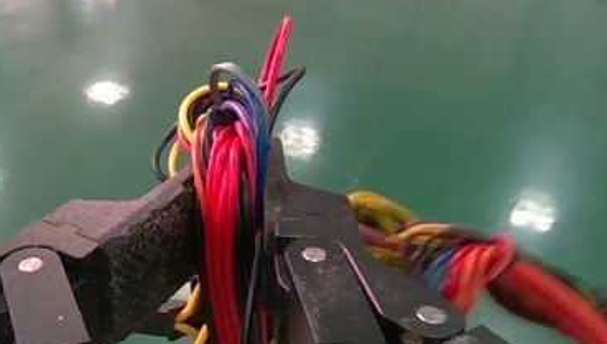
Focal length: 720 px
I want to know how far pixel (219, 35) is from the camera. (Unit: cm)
Pixel (219, 35) sits about 286.4cm away.

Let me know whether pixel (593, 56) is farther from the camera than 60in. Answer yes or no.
Yes.

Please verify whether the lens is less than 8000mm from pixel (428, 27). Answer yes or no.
Yes.

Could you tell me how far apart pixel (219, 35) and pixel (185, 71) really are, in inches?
Estimated: 13.2in.

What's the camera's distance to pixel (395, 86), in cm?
About 270.9cm from the camera.

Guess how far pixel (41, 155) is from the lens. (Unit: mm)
Roughly 2081mm.

